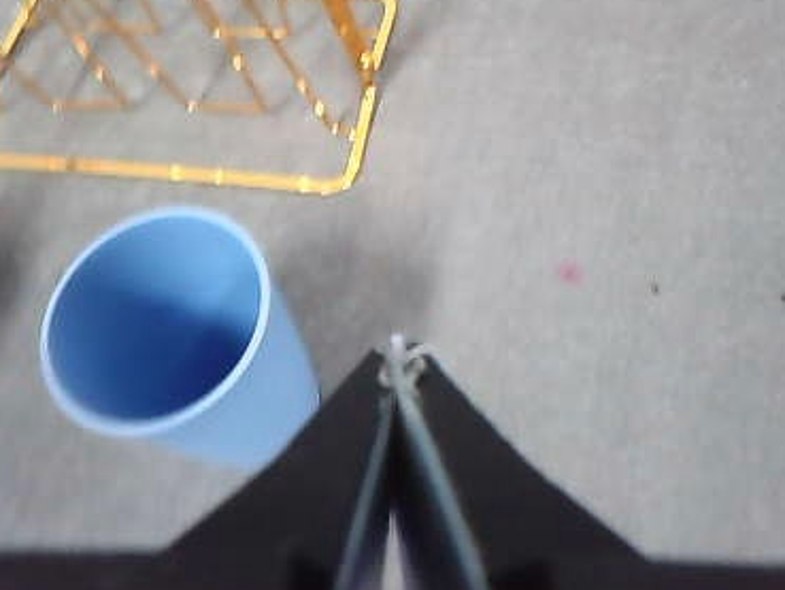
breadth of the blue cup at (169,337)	103 millimetres
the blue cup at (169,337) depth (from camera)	392 millimetres
